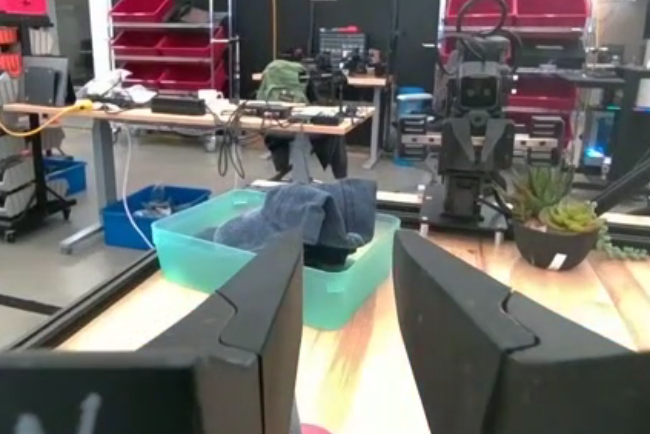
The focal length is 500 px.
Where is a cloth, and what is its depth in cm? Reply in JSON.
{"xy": [323, 208], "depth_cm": 53.5}
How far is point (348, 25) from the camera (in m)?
4.54
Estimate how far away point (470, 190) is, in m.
0.74
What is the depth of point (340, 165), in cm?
338.3
